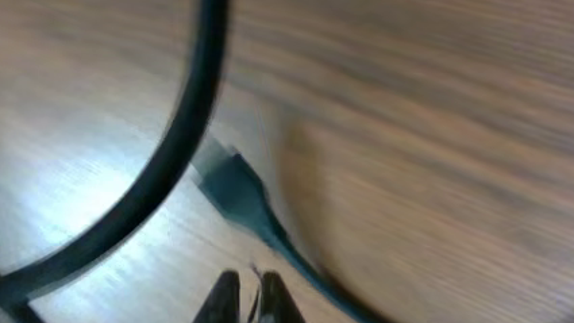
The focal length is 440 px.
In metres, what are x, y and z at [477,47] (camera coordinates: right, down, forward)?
(0.062, -0.037, 0.146)

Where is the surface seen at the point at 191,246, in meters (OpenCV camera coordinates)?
(-0.045, 0.040, 0.205)

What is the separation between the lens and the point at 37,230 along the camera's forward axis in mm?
254

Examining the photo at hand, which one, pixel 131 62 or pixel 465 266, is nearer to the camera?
pixel 465 266

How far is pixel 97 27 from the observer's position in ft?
0.712

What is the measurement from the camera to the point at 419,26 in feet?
0.501

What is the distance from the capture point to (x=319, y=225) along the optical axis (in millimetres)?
176

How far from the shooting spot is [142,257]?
0.219 meters

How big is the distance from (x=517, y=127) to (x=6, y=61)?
27.3 centimetres

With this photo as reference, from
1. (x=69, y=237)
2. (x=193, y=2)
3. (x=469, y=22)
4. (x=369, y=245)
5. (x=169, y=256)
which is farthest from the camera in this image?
(x=69, y=237)

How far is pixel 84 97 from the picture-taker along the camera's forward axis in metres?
0.226

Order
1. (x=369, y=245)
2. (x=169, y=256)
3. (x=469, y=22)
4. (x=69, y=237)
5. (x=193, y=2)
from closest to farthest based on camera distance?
(x=469, y=22) < (x=369, y=245) < (x=193, y=2) < (x=169, y=256) < (x=69, y=237)

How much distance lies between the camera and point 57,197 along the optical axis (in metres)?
0.244

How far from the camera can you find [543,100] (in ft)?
0.461

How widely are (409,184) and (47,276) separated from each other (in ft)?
0.705

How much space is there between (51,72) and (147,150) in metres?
0.082

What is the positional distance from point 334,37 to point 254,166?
62 mm

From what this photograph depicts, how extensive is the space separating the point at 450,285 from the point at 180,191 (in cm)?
11.9

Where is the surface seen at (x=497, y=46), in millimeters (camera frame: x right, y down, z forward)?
(67, -37, 144)

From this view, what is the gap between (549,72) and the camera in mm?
139

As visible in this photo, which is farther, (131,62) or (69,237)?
(69,237)

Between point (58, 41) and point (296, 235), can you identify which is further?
point (58, 41)

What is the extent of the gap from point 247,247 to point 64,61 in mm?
145
